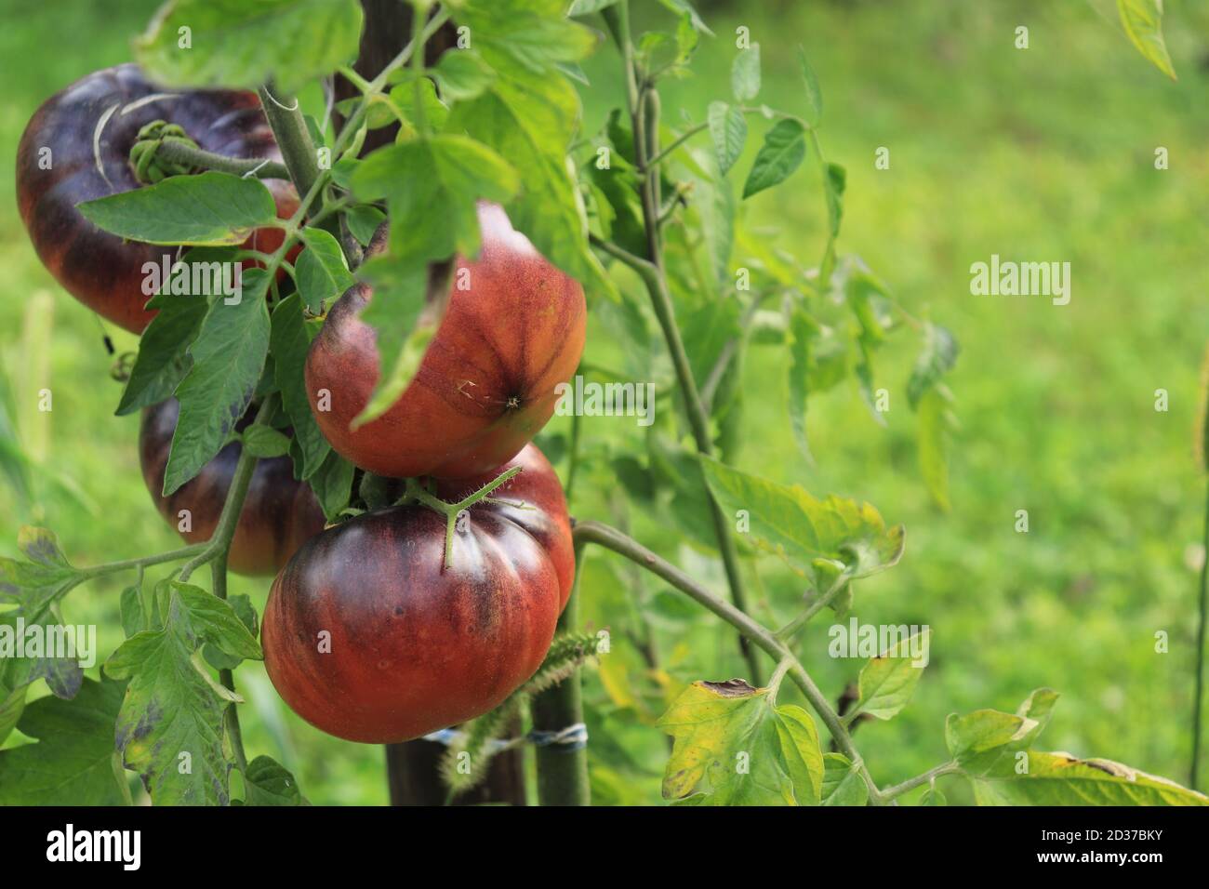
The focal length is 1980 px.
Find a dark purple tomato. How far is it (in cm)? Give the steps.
Position in the image: (107, 171)
Opposite edges: (34, 248), (242, 91)
Span in the image = sqrt((242 - 34)^2 + (248 - 91)^2) = 261 px
Real span ≈ 8.6 cm
Depth = focal length * real span / span in the image = 1980 * 8.6 / 261 = 65.2 cm
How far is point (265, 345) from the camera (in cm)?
56.5
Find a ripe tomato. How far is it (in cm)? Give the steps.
Position in the image: (421, 612)
Opposite edges: (278, 692), (568, 527)
Span in the image = sqrt((568 - 278)^2 + (692 - 527)^2) = 334 px
Real span ≈ 9.7 cm
Depth = focal length * real span / span in the image = 1980 * 9.7 / 334 = 57.5 cm
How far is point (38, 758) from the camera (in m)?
0.652
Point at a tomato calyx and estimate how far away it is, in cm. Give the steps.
Position in the image: (454, 508)
Opposite edges: (400, 505), (519, 473)
Span in the image = sqrt((519 - 400)^2 + (505 - 473)^2) = 123 px
Real span ≈ 3.6 cm
Depth = focal length * real span / span in the image = 1980 * 3.6 / 123 = 58.0 cm
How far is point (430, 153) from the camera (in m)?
0.467
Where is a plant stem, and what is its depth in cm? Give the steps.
Position in the image: (741, 626)
Opposite edges: (579, 522), (882, 797)
Span in the image = sqrt((882 - 579)^2 + (797 - 522)^2) = 409 px
Real span ≈ 13.2 cm
Depth = focal length * real span / span in the image = 1980 * 13.2 / 409 = 63.9 cm
